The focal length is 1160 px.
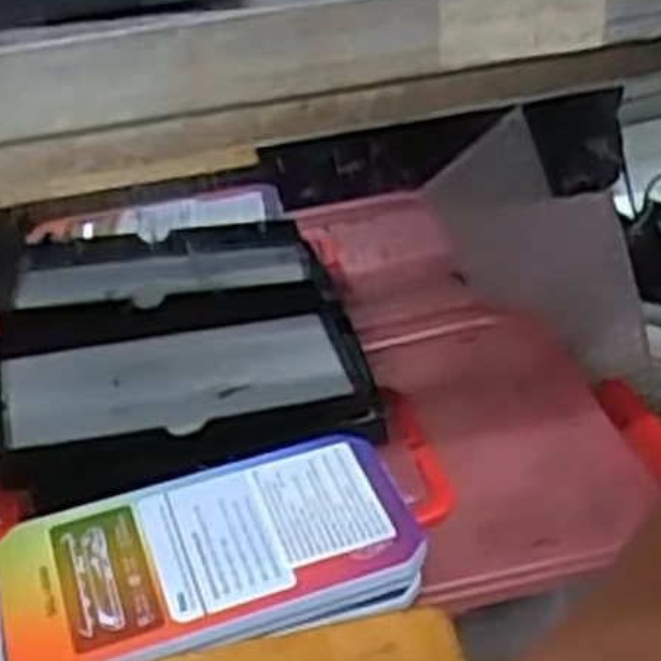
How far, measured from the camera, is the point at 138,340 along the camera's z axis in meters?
0.60

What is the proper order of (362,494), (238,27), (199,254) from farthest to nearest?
(199,254) → (362,494) → (238,27)

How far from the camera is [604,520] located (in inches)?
20.33

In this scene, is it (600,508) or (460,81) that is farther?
(600,508)

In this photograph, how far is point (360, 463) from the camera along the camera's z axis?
0.53 meters

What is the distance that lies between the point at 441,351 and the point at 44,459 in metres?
0.23

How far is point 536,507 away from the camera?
0.53 m

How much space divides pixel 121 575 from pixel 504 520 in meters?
0.17

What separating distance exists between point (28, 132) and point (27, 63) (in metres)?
0.02

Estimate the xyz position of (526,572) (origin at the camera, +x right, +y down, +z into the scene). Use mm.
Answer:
(84, 103, 493)

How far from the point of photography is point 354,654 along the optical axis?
1.377 ft

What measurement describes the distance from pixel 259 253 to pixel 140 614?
11.57 inches

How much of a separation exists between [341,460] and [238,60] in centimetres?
24.1

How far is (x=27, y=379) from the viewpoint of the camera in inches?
22.88

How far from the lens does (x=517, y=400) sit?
60.1cm

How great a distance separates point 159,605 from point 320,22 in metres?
0.25

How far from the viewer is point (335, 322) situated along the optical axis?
0.63 m

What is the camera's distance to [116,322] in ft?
2.01

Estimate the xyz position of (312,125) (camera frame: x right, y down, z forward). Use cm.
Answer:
(-0.6, -5.9, 34.5)

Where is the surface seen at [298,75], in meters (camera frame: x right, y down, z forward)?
(-0.009, -0.072, 0.337)

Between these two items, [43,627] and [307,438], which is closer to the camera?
[43,627]

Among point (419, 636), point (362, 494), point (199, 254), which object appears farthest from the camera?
point (199, 254)

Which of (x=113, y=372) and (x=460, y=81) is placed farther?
(x=113, y=372)
